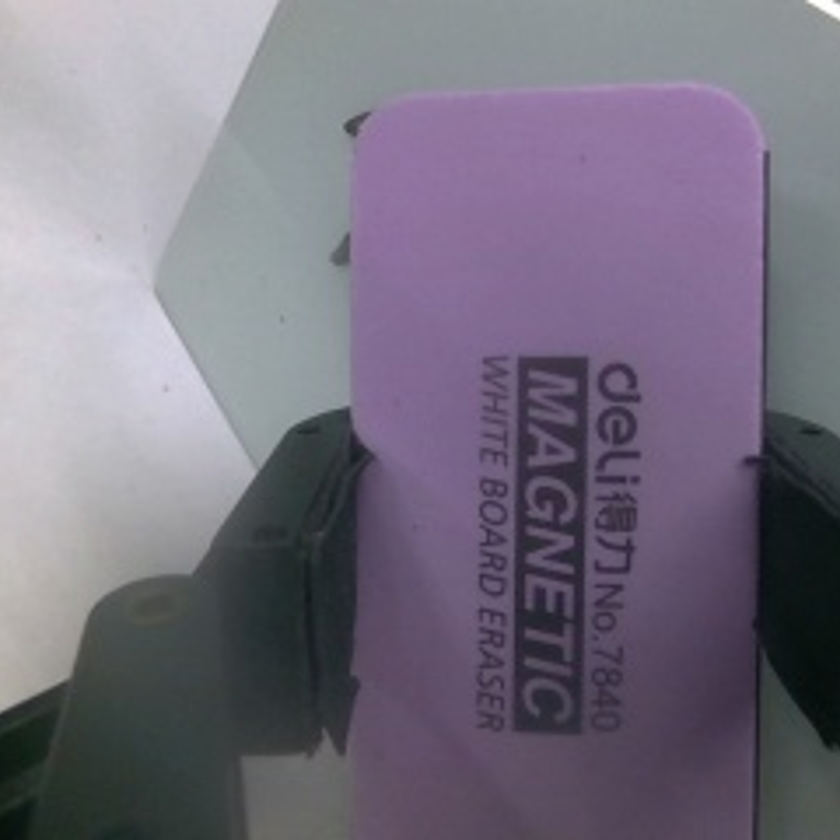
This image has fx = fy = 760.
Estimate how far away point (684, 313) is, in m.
0.078
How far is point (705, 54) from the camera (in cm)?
11.6
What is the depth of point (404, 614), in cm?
8.1
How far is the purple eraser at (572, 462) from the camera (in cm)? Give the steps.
True size ≈ 3.9 cm
Edges: (377, 461), (752, 463)
Size in the image = sqrt((752 - 377)^2 + (463 - 461)^2) = 375 px
Distance from the camera = focal length * true size / size in the image = 760 * 3.9 / 375 = 7.9 cm
